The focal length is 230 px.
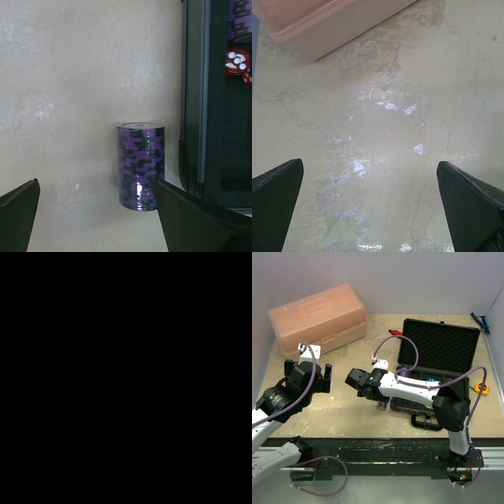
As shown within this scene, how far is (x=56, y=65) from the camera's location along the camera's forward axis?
0.648 feet

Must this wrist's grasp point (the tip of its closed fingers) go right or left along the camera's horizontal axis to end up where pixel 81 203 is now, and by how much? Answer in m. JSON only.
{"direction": "left", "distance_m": 0.024}

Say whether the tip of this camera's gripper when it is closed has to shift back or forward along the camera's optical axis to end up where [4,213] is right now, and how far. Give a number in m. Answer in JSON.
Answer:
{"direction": "back", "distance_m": 0.059}

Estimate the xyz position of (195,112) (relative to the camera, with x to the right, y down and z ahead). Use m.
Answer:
(0.049, -0.010, 0.172)

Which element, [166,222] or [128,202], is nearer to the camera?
[166,222]

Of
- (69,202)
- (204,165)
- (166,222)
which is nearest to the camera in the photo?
(166,222)

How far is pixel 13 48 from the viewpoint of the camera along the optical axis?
0.191m

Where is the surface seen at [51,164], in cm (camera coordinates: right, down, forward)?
(-7.1, 3.6, 21.0)

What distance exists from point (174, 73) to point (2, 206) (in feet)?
0.565

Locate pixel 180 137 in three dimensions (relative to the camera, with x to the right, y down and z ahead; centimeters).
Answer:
(4.7, 1.0, 20.4)

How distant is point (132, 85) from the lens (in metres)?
0.207

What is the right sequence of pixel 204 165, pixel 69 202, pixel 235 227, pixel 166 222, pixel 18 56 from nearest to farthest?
pixel 235 227 → pixel 166 222 → pixel 204 165 → pixel 18 56 → pixel 69 202

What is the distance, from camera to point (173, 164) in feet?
0.725

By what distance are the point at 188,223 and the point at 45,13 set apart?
0.627ft

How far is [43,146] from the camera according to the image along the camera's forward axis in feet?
0.679

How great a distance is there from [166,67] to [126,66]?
0.035 m

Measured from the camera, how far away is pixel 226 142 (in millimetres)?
190

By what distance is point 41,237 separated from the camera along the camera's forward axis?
221mm

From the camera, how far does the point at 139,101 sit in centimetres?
20.9

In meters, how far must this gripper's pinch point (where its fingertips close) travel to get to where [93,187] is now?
0.077

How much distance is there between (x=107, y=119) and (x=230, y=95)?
102mm

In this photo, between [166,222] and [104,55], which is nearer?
[166,222]

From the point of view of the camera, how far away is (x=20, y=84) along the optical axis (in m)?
0.197

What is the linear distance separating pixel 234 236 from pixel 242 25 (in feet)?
0.425

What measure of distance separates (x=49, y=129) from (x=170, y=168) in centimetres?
12.0

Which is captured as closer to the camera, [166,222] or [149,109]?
[166,222]

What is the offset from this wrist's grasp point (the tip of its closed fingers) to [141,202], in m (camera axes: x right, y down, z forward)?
(0.031, 0.023, 0.037)
